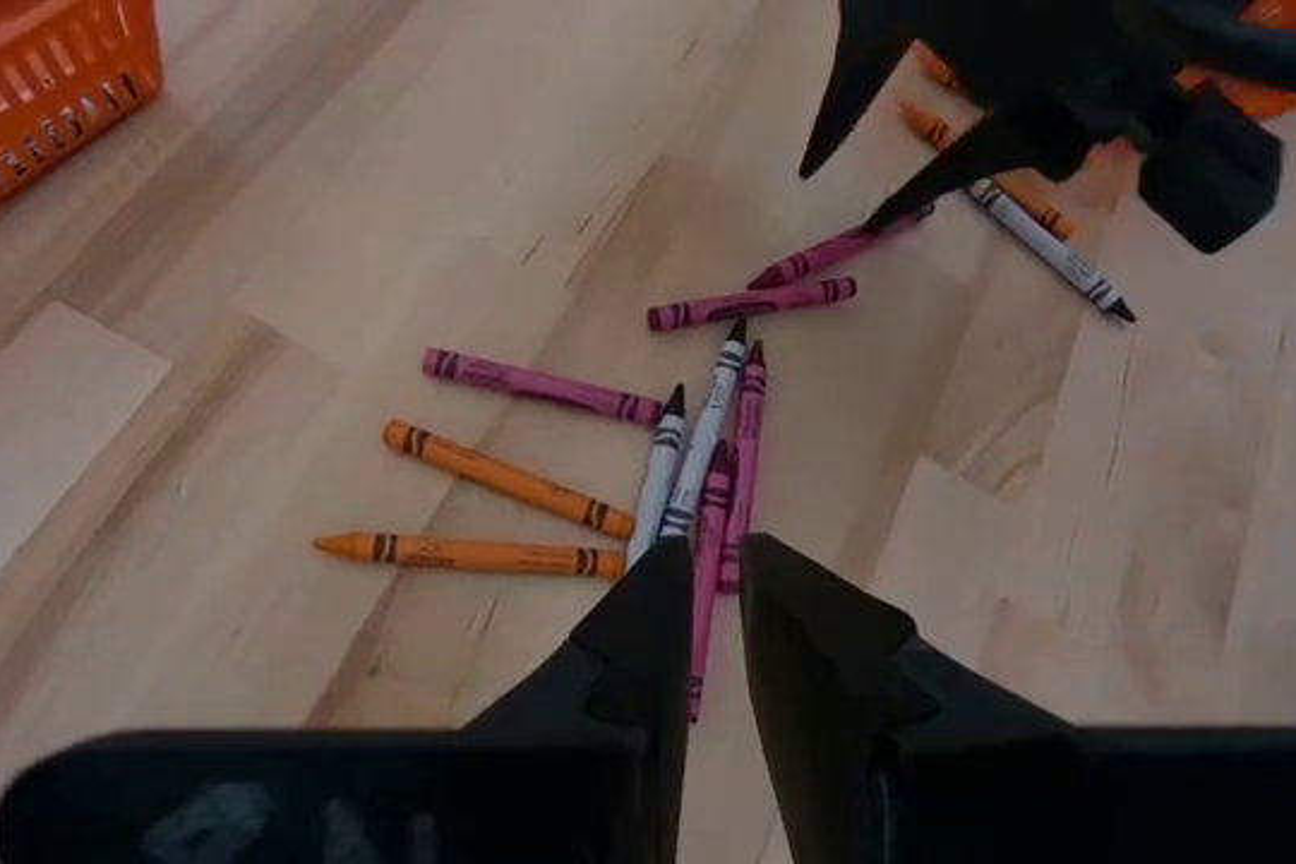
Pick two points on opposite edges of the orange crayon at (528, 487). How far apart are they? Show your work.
Physical span ≈ 8.3 cm
Endpoints: (384, 430), (631, 529)
Span in the image = √((631 − 384)² + (529 − 430)²) = 266 px
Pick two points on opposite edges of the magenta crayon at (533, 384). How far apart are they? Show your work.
Physical span ≈ 7.9 cm
Endpoints: (423, 359), (659, 414)
Span in the image = √((659 − 423)² + (414 − 359)²) = 242 px
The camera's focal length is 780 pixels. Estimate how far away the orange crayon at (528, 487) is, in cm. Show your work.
Distance = focal length × physical span ÷ span in the image = 780 × 8.3 ÷ 266 = 24.3 cm
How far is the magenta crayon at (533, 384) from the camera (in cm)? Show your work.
Distance = focal length × physical span ÷ span in the image = 780 × 7.9 ÷ 242 = 25.5 cm
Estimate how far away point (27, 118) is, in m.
0.226
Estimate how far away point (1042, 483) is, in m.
0.296
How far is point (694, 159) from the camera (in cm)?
30.5
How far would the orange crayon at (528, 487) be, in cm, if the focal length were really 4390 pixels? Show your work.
Distance = focal length × physical span ÷ span in the image = 4390 × 8.3 ÷ 266 = 137.0 cm
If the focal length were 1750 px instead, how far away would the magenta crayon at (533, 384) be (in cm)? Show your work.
Distance = focal length × physical span ÷ span in the image = 1750 × 7.9 ÷ 242 = 57.1 cm
